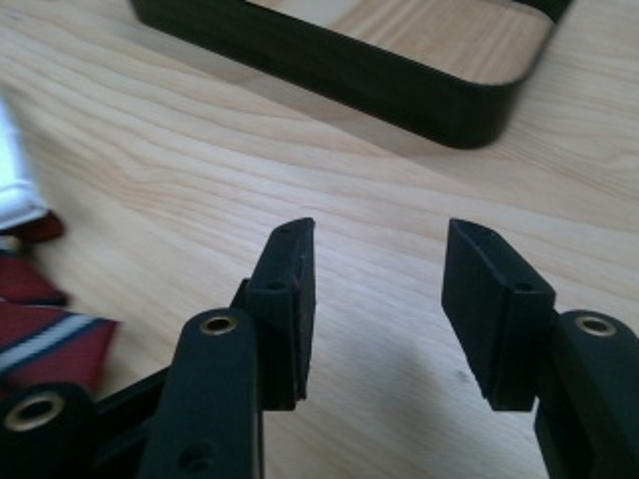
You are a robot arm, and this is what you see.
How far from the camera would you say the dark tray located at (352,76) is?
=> Depth: 16.7 cm.
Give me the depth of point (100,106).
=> It's 18.8 cm away.
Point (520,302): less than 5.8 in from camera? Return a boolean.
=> true
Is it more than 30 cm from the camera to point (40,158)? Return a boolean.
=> false
